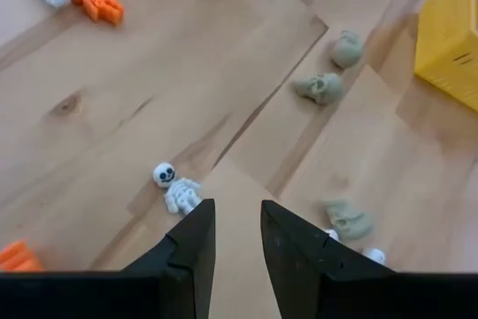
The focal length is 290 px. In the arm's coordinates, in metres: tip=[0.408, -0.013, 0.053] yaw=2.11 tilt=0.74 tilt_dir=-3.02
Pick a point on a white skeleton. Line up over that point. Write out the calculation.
White skeleton: at (177, 188)
Going straight down, the gripper lands at: (196, 226)
Gap right in the image ≈ -0.013 m
Gap up in the image ≈ 0.019 m
Image right, in the arm's axes = (cos(yaw), sin(yaw)) = (cos(2.11), sin(2.11)) = (-0.513, 0.858)
Image up, in the arm's axes = (-sin(yaw), cos(yaw)) = (-0.858, -0.513)
Move = gap right × image right + gap up × image up = -0.013 × (-0.513, 0.858) + 0.019 × (-0.858, -0.513) = (-0.010, -0.021) m
Goal = tip + move = (0.408, -0.013) + (-0.010, -0.021) = (0.398, -0.034) m
Distance to move = √((-0.010)² + (-0.021)²) = 0.023 m
Lined up before the move (within 0.02 m)? 0.023 ≥ 0.02, so no
